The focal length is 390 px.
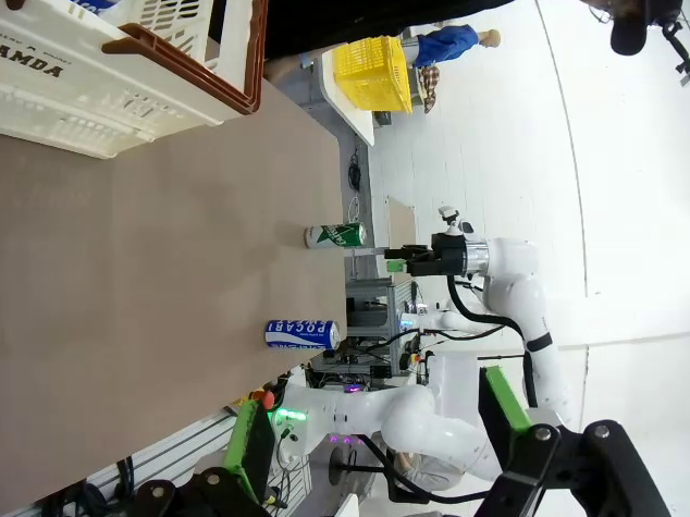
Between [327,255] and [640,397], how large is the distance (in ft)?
14.72

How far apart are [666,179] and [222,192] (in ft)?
15.59

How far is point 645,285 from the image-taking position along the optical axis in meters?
3.46

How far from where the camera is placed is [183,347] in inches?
19.53

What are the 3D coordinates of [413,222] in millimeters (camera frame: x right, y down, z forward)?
(618, -327, 3533)

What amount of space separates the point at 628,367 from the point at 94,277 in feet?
15.89

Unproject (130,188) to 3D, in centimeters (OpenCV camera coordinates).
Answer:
(-25.7, -8.4, 41.9)

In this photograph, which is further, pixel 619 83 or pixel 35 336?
pixel 619 83

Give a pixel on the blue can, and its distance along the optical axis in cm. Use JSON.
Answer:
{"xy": [302, 333], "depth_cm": 68.4}

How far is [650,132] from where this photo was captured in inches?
133.40

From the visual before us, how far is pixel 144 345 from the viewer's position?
0.43m

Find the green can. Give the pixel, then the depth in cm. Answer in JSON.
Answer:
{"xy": [334, 234], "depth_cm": 86.8}

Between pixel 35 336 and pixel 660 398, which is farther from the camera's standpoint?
pixel 660 398

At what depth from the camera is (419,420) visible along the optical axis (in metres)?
0.83

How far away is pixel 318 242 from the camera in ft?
2.92

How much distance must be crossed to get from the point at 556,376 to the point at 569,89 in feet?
14.31

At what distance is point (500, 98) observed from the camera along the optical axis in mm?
4190

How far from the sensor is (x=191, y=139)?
0.53 m

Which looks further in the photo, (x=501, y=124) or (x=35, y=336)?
(x=501, y=124)

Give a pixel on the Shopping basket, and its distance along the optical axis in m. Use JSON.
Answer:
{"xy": [62, 94], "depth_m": 0.221}
